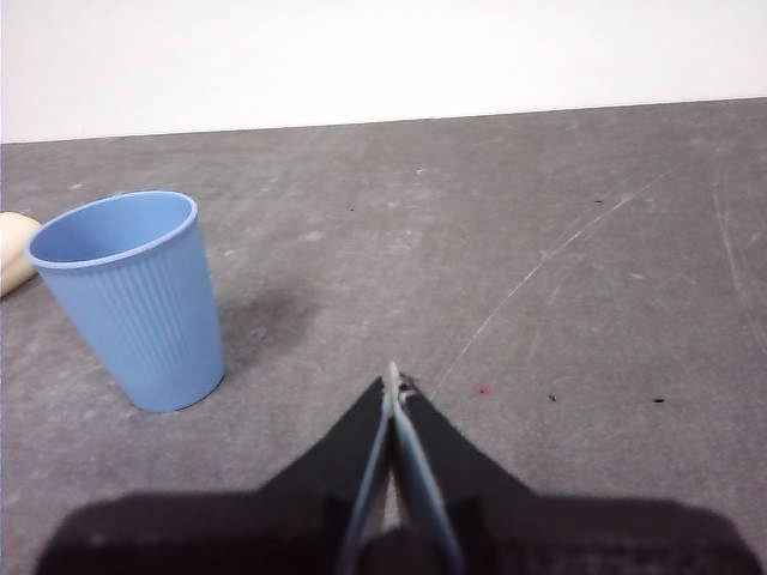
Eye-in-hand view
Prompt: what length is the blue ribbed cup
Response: 119 millimetres end to end.

